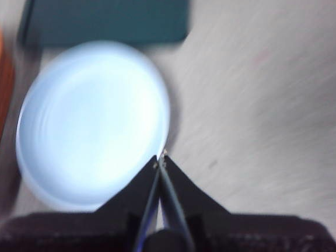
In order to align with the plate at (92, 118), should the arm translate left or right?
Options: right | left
left
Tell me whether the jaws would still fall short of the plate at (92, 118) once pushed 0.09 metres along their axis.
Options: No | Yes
Yes
